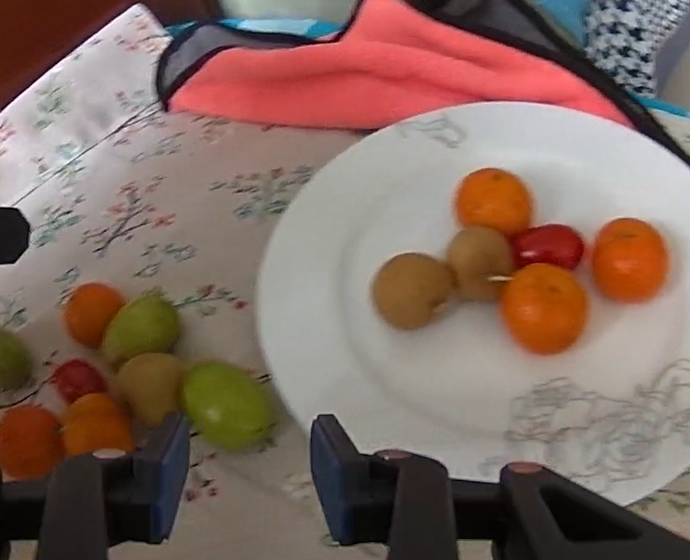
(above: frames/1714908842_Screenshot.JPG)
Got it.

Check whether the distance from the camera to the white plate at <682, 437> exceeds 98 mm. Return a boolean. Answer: true
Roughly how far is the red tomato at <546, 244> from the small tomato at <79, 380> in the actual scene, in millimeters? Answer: 194
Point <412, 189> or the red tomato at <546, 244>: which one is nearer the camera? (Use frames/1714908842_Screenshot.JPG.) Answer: red tomato at <546, 244>
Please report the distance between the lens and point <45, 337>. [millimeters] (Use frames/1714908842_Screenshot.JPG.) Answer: 263
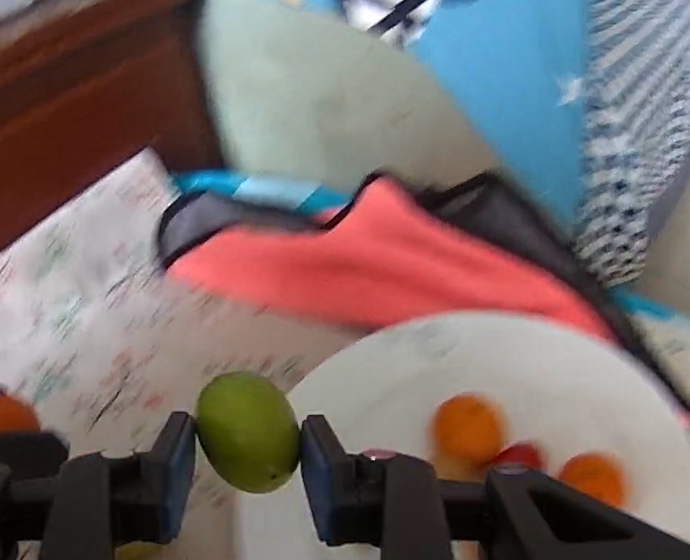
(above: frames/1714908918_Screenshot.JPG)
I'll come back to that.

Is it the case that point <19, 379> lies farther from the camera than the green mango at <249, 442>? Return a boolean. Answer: true
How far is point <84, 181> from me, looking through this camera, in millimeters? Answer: 423
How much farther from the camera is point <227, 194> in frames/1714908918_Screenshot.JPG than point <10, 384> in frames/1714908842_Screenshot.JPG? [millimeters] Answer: 159
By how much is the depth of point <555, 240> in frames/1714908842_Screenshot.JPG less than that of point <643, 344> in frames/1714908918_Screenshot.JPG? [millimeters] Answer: 64
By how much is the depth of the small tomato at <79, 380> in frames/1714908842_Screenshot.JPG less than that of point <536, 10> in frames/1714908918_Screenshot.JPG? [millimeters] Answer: 65
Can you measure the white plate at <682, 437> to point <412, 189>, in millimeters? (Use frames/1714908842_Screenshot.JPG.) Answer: 159
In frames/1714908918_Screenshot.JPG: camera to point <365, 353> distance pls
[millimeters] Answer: 302
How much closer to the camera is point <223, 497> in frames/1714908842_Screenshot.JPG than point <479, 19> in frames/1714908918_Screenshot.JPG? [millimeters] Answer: 109
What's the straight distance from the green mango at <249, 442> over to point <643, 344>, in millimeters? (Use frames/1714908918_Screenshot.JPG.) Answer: 236
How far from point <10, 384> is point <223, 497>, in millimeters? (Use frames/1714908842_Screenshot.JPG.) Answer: 120
